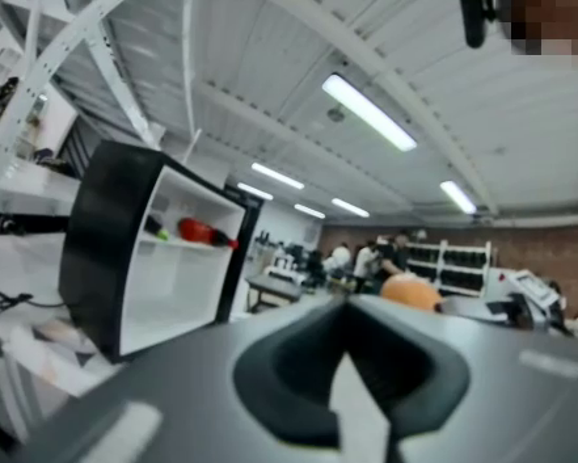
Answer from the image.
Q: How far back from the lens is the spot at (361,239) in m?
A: 5.38 m
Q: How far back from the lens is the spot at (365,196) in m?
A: 4.63 m
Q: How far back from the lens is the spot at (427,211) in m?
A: 3.90 m
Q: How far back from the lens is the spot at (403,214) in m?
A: 4.82 m
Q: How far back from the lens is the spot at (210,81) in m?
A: 2.40 m
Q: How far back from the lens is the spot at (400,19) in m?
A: 0.78 m
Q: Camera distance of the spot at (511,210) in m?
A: 2.42 m
